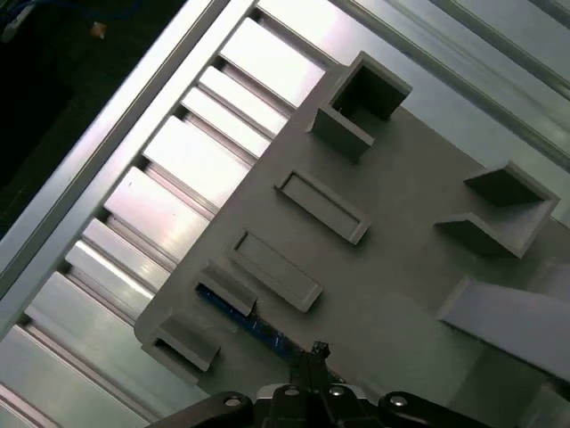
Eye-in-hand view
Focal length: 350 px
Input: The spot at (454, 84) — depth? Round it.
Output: About 22 cm from the camera.
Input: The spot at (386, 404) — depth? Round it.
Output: About 10 cm from the camera.
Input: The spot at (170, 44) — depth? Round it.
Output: About 22 cm from the camera.
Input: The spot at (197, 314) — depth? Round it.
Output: About 21 cm from the camera.
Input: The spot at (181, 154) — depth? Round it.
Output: About 22 cm from the camera.
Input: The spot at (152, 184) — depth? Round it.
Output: About 22 cm from the camera.
